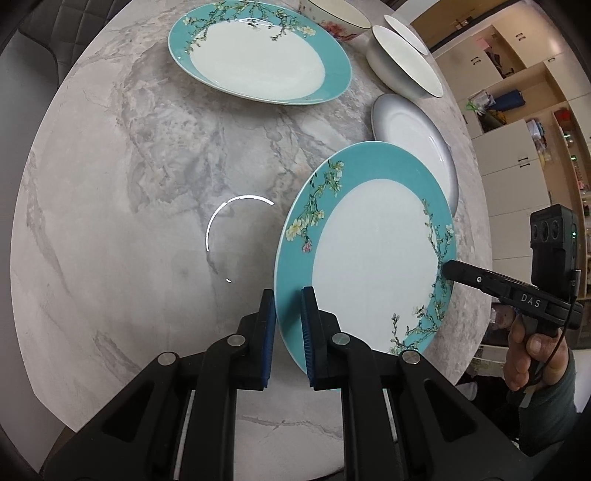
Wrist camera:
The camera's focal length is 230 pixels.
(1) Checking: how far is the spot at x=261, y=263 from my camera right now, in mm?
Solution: That's 178 millimetres.
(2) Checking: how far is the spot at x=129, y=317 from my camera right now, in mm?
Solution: That's 134 millimetres.
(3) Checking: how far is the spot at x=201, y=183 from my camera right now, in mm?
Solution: That's 166 millimetres.
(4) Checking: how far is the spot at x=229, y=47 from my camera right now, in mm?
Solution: That's 182 millimetres.
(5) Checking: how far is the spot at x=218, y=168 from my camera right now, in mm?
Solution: That's 172 millimetres.
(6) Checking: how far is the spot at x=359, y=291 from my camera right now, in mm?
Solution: That's 150 millimetres.
